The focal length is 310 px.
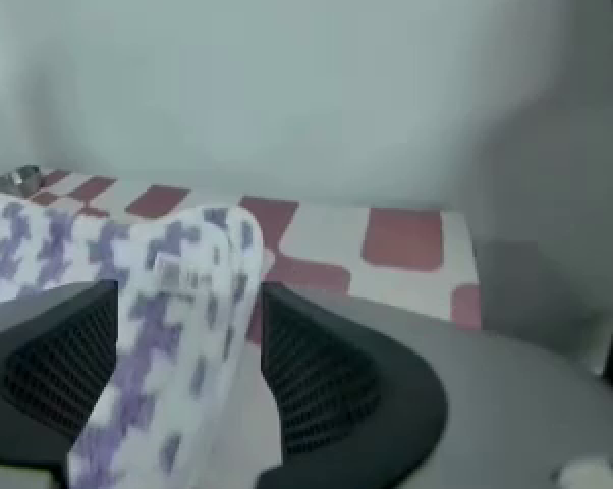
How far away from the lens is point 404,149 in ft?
1.082

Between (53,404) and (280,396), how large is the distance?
0.262 ft

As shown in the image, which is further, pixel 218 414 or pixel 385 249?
pixel 385 249

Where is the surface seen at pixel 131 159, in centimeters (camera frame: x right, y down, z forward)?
(-27.6, -12.5, 42.7)

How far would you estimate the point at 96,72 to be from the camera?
33.3cm

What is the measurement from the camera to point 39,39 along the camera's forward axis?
0.305 m

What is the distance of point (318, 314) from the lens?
10.7cm

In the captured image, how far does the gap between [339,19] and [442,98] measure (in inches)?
4.96

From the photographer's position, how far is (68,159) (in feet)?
1.589

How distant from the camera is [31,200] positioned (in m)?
0.362

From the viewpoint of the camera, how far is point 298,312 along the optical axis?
0.109 meters

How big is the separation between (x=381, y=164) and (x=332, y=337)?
11.11 inches

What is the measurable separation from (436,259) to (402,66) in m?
0.174

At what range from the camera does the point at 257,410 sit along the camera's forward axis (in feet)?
0.603

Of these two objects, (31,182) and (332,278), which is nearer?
(332,278)

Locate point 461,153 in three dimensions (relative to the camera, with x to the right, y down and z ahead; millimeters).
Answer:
(163, -81, 321)

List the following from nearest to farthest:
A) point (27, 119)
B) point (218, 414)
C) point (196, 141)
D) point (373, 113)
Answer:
point (218, 414) < point (373, 113) < point (196, 141) < point (27, 119)

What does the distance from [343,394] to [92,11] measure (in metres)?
0.489

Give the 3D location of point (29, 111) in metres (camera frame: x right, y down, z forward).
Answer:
(-0.572, -0.249, 0.424)

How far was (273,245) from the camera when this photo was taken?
0.290 meters

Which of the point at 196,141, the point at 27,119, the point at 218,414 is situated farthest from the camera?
the point at 27,119

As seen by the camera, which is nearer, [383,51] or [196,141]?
[383,51]

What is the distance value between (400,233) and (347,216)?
52 millimetres
